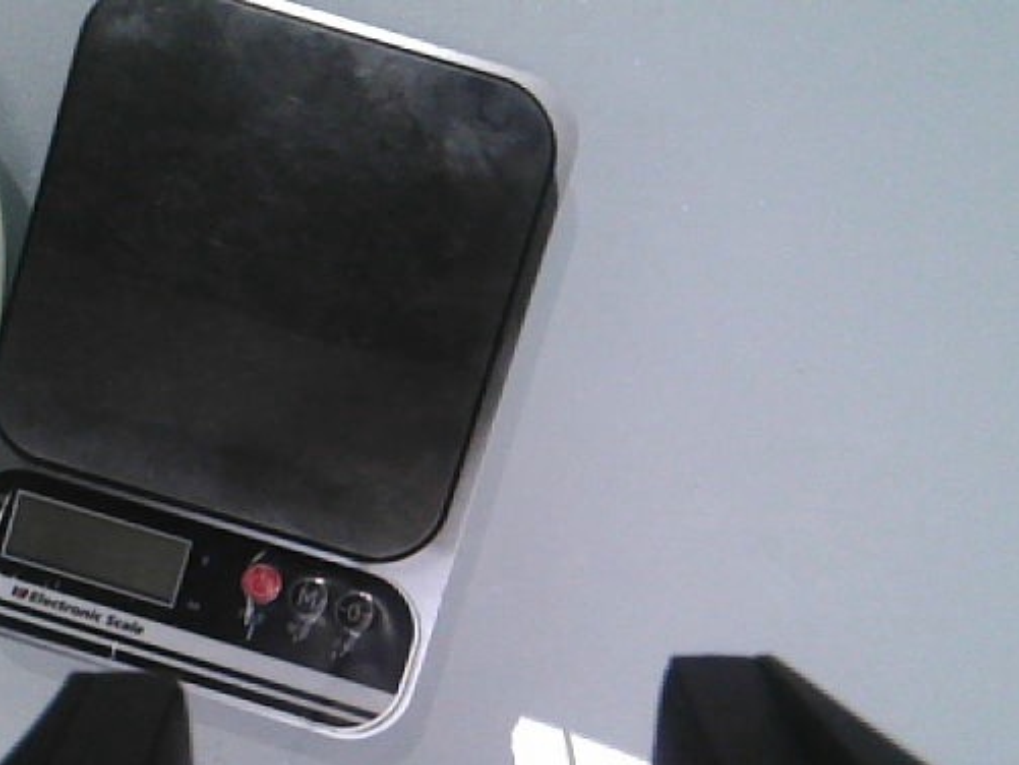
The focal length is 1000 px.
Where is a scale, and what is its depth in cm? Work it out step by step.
Location: (293, 208)
Edge pixels: (15, 284), (488, 419)
Span in the image = √((488 - 15)² + (419 - 284)²) = 492 px
Actual span ≈ 13.8 cm
Depth = focal length · actual span / span in the image = 1000 · 13.8 / 492 = 28.0 cm
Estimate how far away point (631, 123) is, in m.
0.311
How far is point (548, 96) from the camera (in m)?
0.280
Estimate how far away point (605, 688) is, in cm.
31.8
